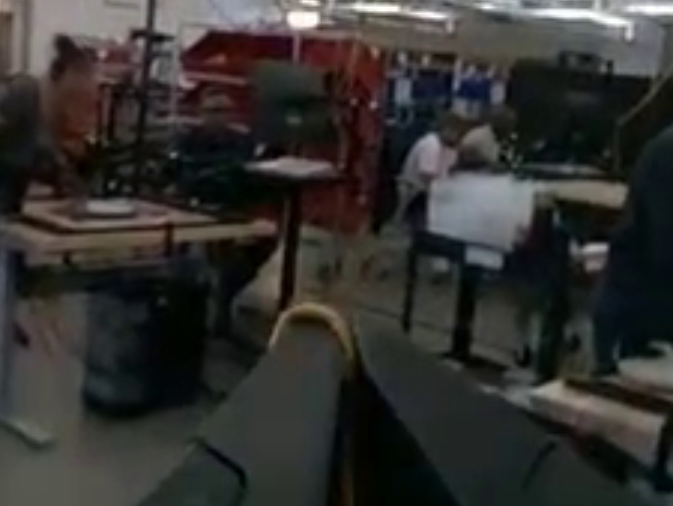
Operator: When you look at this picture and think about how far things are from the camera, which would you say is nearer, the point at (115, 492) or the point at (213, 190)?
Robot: the point at (115, 492)
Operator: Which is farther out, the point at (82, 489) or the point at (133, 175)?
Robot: the point at (133, 175)
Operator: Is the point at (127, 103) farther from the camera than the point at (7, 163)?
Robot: yes
